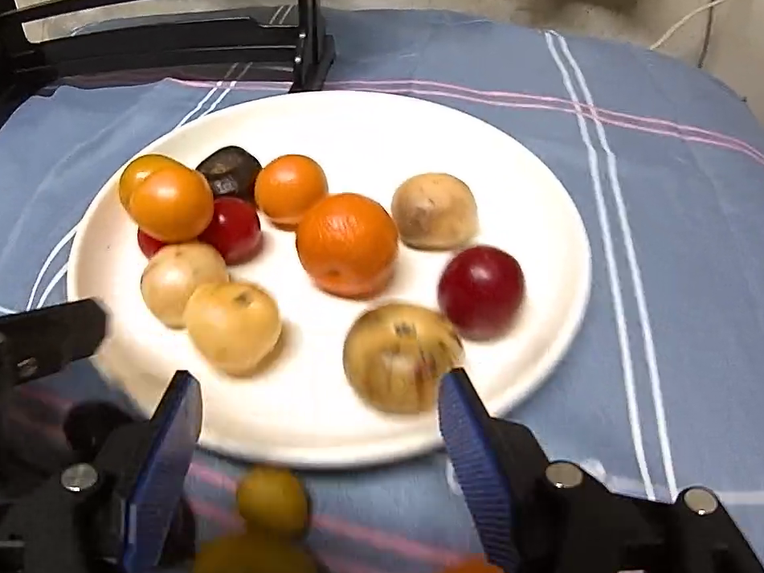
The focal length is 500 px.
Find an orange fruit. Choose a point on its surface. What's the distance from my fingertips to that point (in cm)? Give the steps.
Where the fingertips would meet: pixel (326, 391), depth ≈ 12.9 cm
Orange fruit: pixel (345, 243), depth ≈ 20.8 cm
Forward = object depth - fingertip depth = 20.8 - 12.9 = 7.9 cm
Right of the fingertips ≈ 0.8 cm
Down from the fingertips ≈ -4.1 cm
Distance = √(forward² + right² + down²) = √(7.9² + 0.8² + (-4.1)²) = 8.9 cm
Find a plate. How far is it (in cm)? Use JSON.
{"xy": [300, 413], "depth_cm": 18.8}
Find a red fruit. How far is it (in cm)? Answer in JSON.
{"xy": [483, 283], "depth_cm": 19.0}
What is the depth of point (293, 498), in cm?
15.4
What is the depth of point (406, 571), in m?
0.145
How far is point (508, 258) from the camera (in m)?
0.195
